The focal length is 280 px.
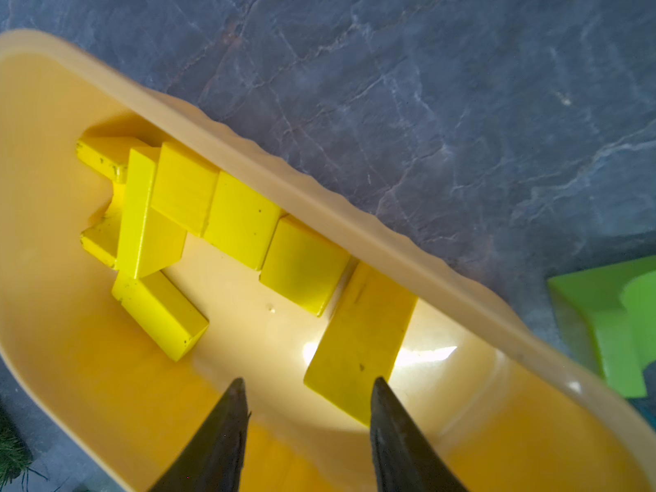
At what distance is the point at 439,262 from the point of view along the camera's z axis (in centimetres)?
12.3

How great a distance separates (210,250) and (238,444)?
94 millimetres

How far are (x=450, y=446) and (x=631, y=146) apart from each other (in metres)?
0.134

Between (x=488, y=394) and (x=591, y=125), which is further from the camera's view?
(x=488, y=394)

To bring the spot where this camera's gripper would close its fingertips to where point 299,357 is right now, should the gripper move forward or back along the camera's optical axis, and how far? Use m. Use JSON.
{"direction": "forward", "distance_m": 0.058}

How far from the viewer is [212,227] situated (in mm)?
110

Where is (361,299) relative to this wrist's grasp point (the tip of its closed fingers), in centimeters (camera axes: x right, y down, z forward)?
(2.1, -2.8, 2.2)

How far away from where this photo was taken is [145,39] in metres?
0.129

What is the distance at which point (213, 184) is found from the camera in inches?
4.12

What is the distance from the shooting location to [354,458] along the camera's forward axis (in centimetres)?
16.5

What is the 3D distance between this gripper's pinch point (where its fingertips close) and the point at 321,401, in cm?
7.2

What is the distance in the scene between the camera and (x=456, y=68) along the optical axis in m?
0.103

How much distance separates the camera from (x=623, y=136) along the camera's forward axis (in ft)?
0.321

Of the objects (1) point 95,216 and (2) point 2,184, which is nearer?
(2) point 2,184

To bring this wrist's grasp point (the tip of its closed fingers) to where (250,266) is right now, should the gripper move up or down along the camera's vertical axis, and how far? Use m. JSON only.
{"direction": "up", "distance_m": 0.041}

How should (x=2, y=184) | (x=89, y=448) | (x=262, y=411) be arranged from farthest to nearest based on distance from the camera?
(x=262, y=411)
(x=89, y=448)
(x=2, y=184)

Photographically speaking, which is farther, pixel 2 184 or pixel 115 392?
pixel 115 392

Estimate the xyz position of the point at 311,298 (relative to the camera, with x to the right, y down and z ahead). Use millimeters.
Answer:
(-7, 19, 106)

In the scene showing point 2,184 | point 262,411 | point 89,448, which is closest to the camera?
point 2,184

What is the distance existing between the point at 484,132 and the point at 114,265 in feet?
0.584

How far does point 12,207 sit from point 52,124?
39 millimetres

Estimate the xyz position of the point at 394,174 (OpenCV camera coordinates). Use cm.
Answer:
(2.7, -2.8, 11.9)

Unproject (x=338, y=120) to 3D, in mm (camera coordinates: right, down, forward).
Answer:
(4, -50, 118)

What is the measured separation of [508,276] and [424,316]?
1.41 inches

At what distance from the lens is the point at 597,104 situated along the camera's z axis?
9.7 centimetres

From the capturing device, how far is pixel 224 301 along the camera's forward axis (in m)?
0.157

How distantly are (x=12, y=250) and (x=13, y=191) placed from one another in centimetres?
2.8
